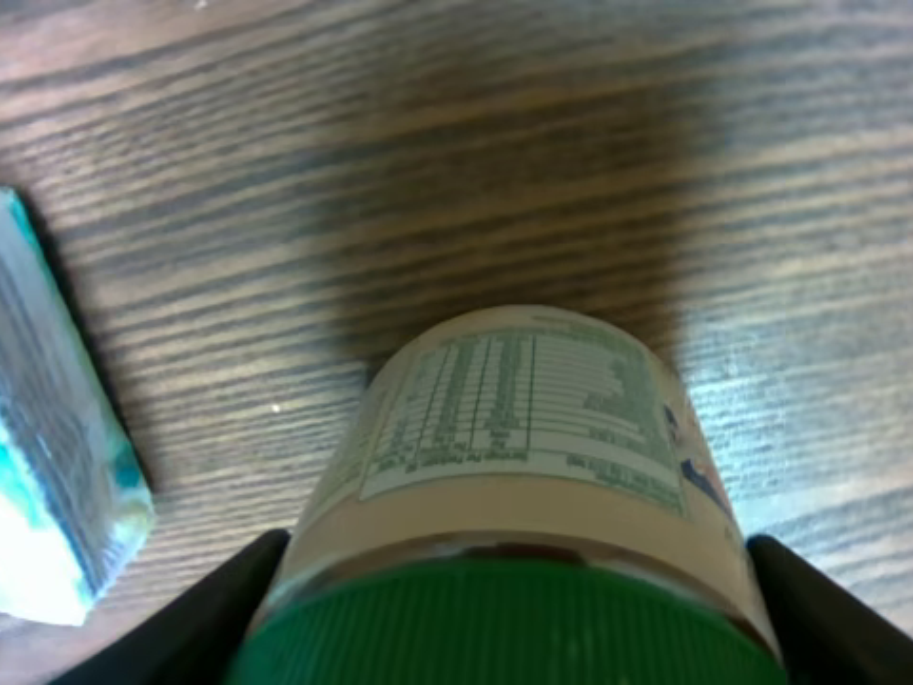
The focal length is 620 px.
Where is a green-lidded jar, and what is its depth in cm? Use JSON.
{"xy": [514, 552], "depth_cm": 6.0}
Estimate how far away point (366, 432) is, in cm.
8.8
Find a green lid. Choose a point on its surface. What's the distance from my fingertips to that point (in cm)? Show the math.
Where the fingertips would meet: at (535, 565), depth: about 9.5 cm
Green lid: at (476, 621), depth: about 5.4 cm
Ahead = object depth - fingertip depth = 5.4 - 9.5 = -4.1 cm
Right of the fingertips: about -0.5 cm
Down from the fingertips: about -1.0 cm
Straight-line distance = sqrt(ahead^2 + right^2 + down^2) = sqrt((-4.1)^2 + (-0.5)^2 + (-1.0)^2) = 4.2 cm
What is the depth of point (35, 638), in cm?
15.8
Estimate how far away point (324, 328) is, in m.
0.116
